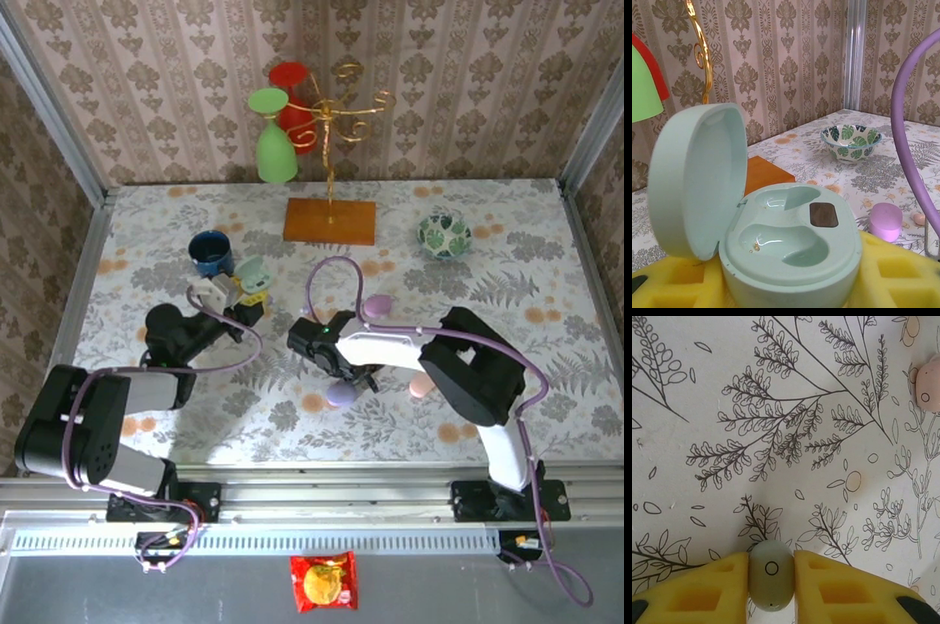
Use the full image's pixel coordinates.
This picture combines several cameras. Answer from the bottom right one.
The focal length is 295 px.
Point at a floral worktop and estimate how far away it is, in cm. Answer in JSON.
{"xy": [675, 425], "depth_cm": 7.7}
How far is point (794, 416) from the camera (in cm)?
9.7
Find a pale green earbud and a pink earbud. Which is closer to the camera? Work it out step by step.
Pale green earbud: pixel (770, 575), depth ≈ 8.8 cm
Pink earbud: pixel (935, 383), depth ≈ 12.1 cm
Comparison: 8.8 < 12.1
Closer to the camera: pale green earbud
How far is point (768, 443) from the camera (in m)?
0.094
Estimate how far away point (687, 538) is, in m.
0.085
